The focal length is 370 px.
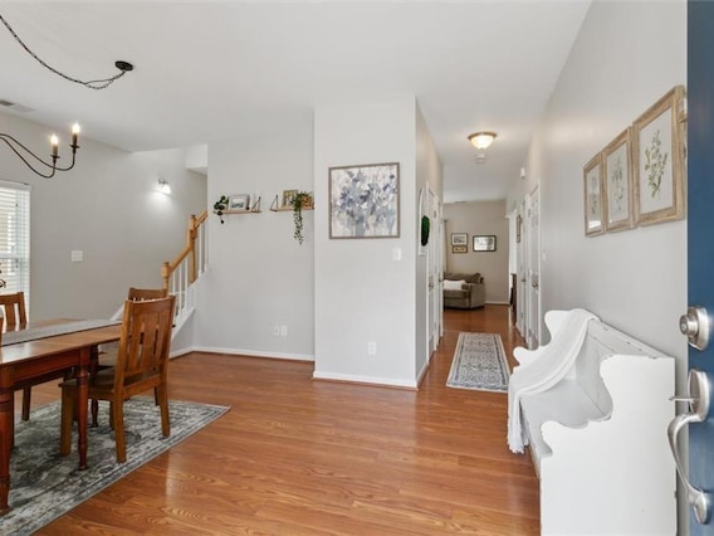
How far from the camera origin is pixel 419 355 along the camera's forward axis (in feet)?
11.6

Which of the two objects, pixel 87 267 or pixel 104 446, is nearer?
pixel 104 446

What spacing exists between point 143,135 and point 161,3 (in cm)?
265

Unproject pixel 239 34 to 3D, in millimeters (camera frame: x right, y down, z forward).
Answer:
(-766, -1522, 2431)

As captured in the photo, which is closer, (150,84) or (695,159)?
(695,159)

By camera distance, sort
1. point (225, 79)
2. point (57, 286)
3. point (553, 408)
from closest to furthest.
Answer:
point (553, 408) → point (225, 79) → point (57, 286)

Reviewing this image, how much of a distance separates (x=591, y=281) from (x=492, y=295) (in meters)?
8.01

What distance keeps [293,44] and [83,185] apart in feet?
11.3

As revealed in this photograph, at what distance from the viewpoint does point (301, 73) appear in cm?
293

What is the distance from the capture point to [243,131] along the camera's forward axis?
4.29 metres

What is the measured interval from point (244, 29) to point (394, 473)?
2810mm

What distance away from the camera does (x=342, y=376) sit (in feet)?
11.7

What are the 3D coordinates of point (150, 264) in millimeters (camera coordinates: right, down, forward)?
(-2998, -47, 5412)

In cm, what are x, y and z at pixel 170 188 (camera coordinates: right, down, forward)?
(-289, -124, 578)

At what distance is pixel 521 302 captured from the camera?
5.87 metres

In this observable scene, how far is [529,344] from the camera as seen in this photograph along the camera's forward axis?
4.57 metres

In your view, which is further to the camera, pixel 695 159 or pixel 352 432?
pixel 352 432

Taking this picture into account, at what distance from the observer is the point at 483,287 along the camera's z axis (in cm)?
896

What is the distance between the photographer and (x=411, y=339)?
3.35 metres

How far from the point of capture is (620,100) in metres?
1.74

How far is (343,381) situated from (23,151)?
157 inches

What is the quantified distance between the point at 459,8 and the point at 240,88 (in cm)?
191

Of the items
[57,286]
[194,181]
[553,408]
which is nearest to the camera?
[553,408]
